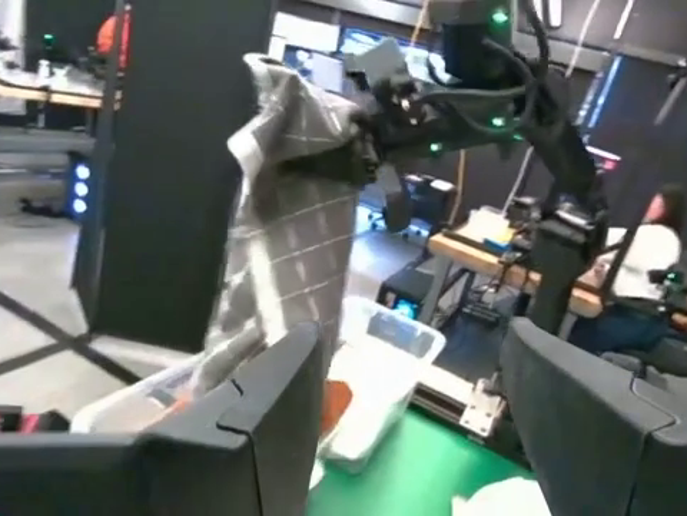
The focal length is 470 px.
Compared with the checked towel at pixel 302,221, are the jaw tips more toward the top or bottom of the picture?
The jaw tips are closer to the bottom edge than the checked towel at pixel 302,221.

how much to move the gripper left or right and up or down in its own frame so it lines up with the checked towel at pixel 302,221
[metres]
It's 0.069 m left and 0.047 m down.

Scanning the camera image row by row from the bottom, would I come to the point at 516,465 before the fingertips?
Yes.

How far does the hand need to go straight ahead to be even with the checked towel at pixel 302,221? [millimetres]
289 mm or so.

